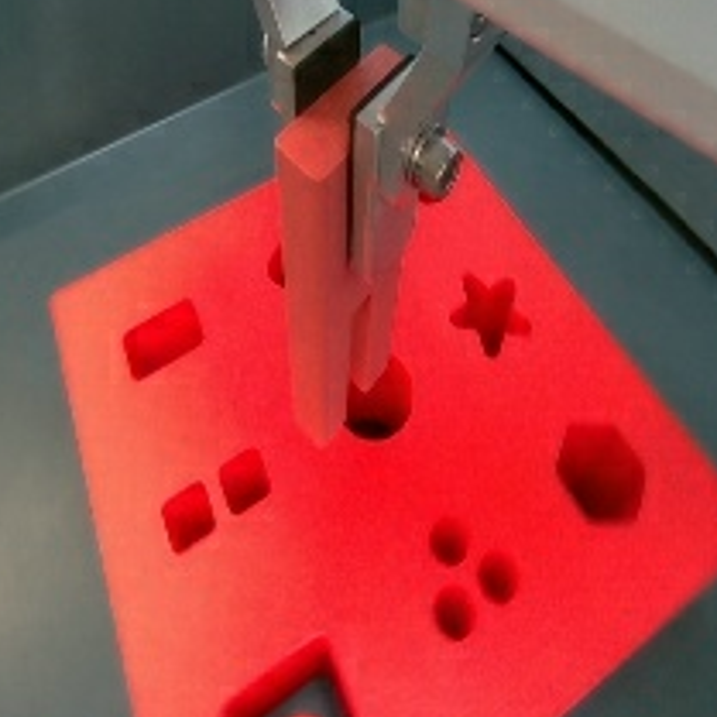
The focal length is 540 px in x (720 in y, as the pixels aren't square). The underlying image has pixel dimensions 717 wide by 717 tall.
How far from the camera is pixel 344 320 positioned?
0.511 feet

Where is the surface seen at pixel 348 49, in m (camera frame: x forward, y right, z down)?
(0.127, -0.003, -0.056)

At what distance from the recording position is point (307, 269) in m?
0.137

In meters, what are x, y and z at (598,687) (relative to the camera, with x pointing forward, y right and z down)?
(0.237, 0.101, 0.105)

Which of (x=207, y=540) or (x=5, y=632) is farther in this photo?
(x=5, y=632)

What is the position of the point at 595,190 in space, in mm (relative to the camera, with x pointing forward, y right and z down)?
(364, 157, -84)

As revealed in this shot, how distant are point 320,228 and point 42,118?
32.0 centimetres

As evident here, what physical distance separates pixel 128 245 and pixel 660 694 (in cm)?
33.6

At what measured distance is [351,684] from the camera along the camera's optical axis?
18.8 cm

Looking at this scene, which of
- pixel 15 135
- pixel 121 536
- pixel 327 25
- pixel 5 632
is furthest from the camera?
pixel 15 135

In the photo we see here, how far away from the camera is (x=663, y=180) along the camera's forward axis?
34.9cm

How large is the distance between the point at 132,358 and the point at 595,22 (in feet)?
0.761

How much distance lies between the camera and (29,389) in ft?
0.953

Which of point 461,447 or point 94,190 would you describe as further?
point 94,190

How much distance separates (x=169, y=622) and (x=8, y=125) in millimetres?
291

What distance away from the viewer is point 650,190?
0.365 metres

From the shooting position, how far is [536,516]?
21.6 centimetres

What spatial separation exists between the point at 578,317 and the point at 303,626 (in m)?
0.162

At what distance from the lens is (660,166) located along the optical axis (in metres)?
0.349

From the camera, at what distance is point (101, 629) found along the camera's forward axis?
24.0 centimetres

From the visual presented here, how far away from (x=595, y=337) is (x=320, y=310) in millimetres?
160

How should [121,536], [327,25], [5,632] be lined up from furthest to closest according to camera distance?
1. [5,632]
2. [121,536]
3. [327,25]

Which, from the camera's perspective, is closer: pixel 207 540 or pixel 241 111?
pixel 207 540
